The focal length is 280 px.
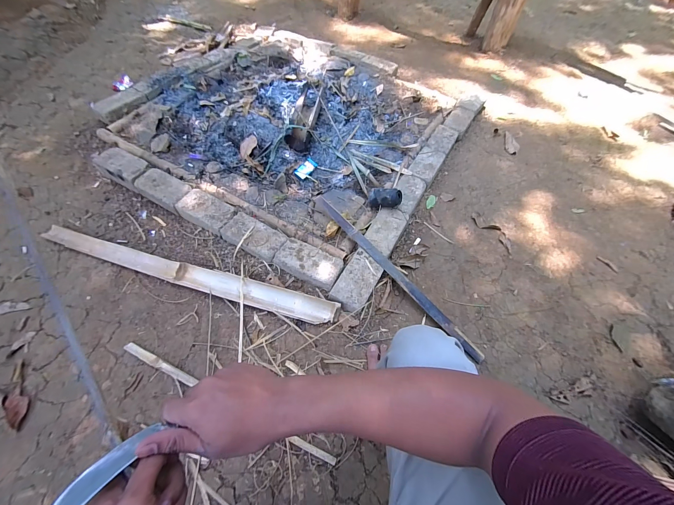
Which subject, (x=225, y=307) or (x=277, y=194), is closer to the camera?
(x=225, y=307)

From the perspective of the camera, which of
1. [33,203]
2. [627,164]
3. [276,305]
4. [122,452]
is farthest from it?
[627,164]

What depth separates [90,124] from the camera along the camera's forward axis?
1.322m

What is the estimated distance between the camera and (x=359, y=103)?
1564 millimetres

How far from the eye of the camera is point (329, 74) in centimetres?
166.5

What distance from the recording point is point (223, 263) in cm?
95.8

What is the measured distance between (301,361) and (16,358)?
82.5 cm

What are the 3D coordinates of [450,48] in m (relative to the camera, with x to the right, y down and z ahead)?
(0.847, -1.520, 2.114)

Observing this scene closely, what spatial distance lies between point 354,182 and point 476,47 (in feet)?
5.999

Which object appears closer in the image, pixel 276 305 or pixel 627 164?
pixel 276 305

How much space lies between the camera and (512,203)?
120.9 centimetres

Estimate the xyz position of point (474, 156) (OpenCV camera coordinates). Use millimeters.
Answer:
(669, -468, 1383)

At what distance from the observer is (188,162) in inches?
45.87

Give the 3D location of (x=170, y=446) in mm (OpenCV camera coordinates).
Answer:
(-155, 180, 264)

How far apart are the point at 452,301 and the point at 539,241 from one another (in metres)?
0.476

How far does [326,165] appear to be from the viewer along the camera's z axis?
1284mm

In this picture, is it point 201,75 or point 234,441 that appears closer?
point 234,441

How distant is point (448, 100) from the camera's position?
1.545 meters

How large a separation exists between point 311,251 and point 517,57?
2.322m

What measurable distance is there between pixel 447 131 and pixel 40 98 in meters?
2.069

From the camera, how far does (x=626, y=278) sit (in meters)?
1.017

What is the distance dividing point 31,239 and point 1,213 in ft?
0.683

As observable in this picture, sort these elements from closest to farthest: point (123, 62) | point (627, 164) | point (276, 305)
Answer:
1. point (276, 305)
2. point (627, 164)
3. point (123, 62)
